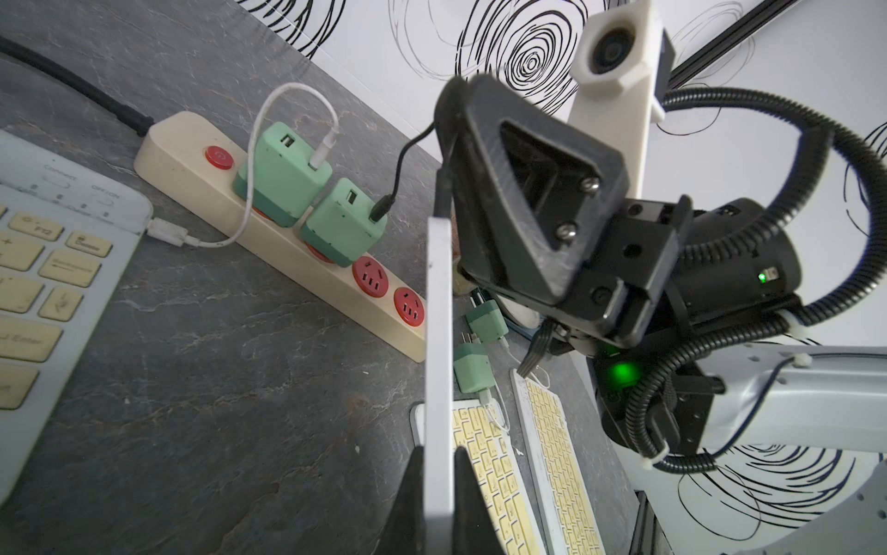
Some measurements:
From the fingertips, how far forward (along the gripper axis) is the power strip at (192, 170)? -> 12.8 cm
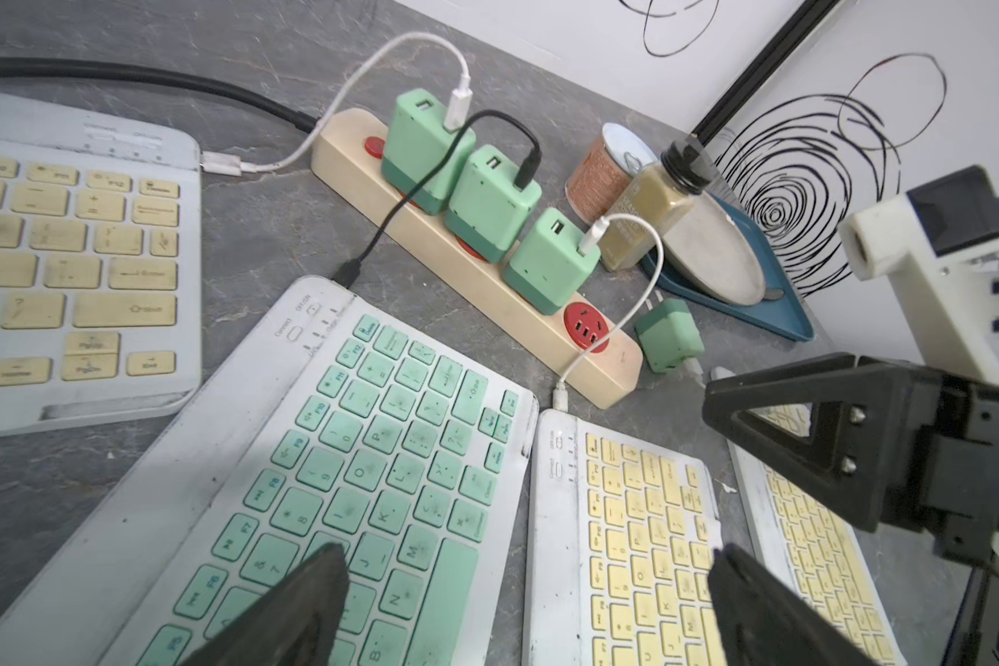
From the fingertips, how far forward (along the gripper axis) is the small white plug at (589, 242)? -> 14.4 cm
